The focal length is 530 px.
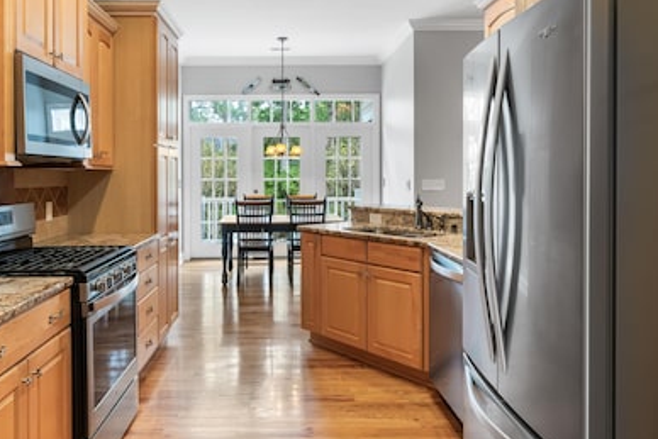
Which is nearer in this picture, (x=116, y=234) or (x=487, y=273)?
(x=487, y=273)

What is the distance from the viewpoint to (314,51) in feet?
23.1

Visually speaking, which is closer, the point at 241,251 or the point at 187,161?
the point at 241,251

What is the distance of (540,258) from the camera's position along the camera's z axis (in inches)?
57.0

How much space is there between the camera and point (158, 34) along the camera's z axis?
11.6 ft

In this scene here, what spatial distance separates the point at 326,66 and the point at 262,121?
121cm

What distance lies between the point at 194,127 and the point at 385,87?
277 centimetres

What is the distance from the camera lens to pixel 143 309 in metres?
3.11

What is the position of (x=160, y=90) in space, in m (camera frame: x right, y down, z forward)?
(-1.19, -0.90, 3.57)

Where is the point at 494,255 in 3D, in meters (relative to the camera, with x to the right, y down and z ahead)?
(0.49, 0.10, 1.65)

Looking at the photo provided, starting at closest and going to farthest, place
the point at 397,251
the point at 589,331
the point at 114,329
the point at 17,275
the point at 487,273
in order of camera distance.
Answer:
the point at 589,331 → the point at 487,273 → the point at 17,275 → the point at 114,329 → the point at 397,251

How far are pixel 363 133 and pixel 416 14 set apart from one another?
7.98 ft

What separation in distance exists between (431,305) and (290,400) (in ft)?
3.12

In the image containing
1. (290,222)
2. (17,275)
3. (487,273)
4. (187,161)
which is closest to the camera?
(487,273)

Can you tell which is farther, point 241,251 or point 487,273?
point 241,251

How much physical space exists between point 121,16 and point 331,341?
8.88ft

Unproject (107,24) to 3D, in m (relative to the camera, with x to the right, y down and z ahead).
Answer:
(-1.45, -1.27, 3.26)

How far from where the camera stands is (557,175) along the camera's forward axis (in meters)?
1.36

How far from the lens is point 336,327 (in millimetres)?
3752

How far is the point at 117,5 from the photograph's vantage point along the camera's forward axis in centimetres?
340

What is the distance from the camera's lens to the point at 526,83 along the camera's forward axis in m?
1.48

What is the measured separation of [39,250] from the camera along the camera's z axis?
8.62ft

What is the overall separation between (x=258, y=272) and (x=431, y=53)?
3.37 m
